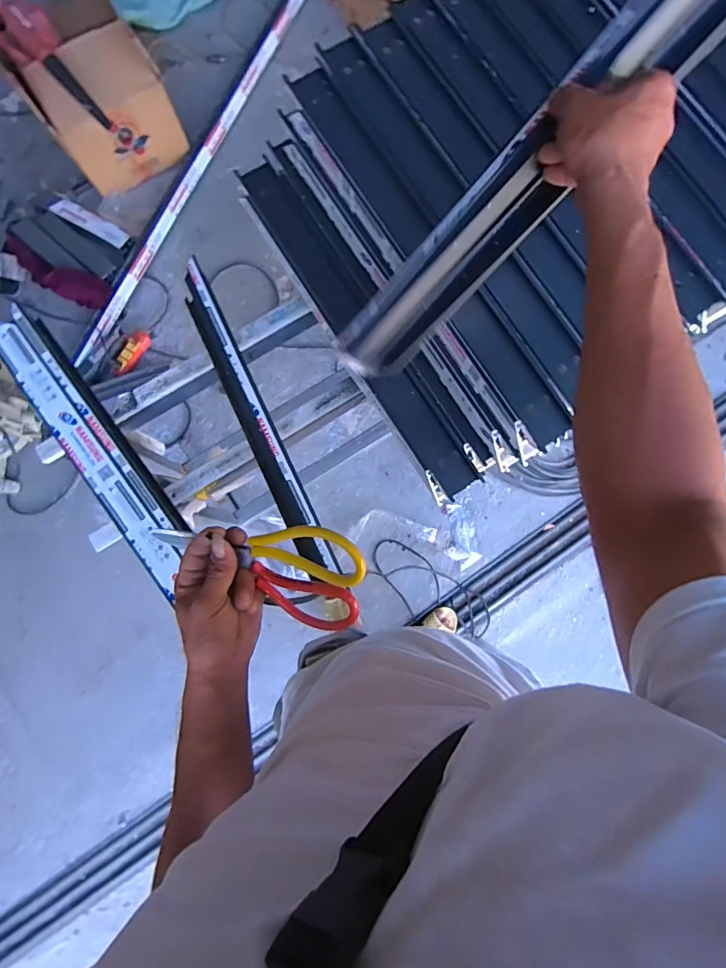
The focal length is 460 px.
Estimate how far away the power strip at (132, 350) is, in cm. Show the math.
Edges: (147, 332), (115, 374)
Real size: about 18.3 cm
Size in the image = sqrt((147 - 115)^2 + (374 - 332)^2) = 53 px
Depth = focal length * real size / size in the image = 460 * 18.3 / 53 = 158.8 cm
